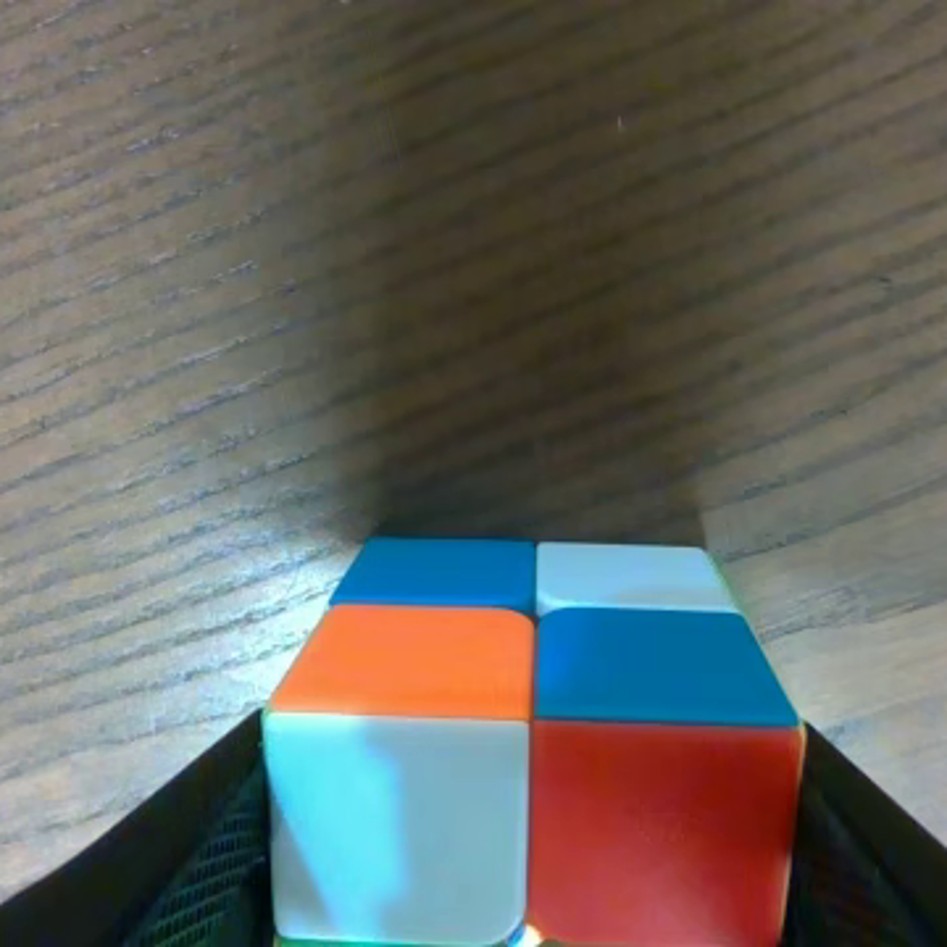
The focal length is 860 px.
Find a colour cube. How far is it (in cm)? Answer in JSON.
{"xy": [537, 727], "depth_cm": 7.4}
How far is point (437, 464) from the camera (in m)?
0.122
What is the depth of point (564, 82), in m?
0.110
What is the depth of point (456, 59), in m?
0.109
